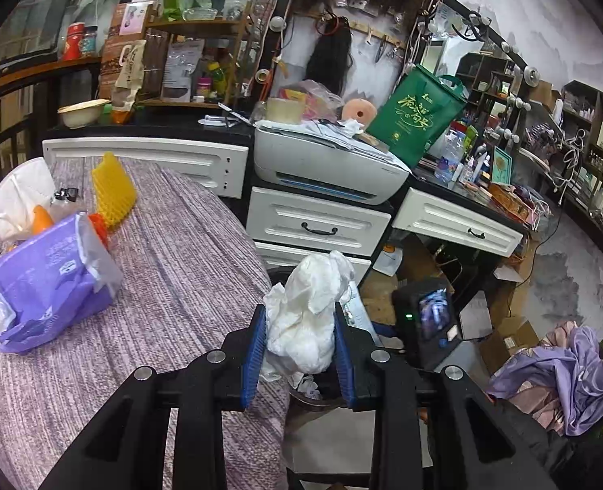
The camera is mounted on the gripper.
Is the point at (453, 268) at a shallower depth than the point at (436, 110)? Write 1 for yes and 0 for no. 0
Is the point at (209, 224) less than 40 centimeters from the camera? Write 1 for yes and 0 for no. 1
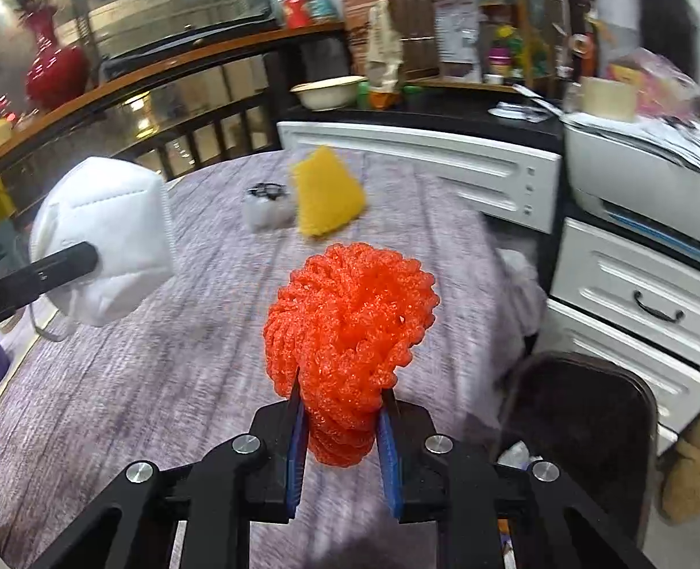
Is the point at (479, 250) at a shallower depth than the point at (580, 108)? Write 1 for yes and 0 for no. 1
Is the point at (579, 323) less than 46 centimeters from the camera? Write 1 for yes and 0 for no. 0
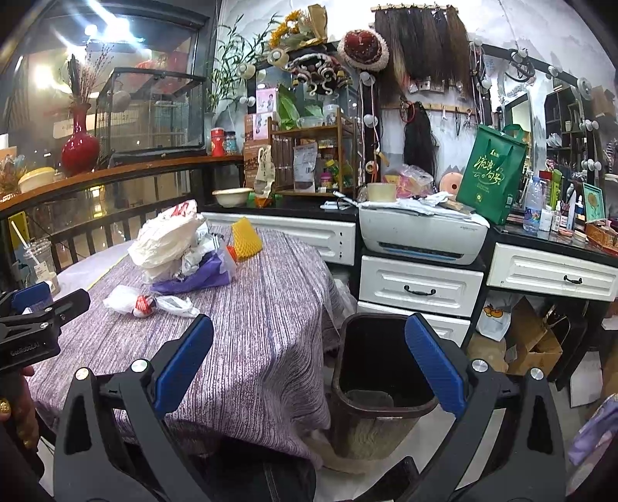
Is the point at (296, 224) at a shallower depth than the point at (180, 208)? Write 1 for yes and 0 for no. 0
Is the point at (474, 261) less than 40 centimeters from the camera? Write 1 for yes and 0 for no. 0
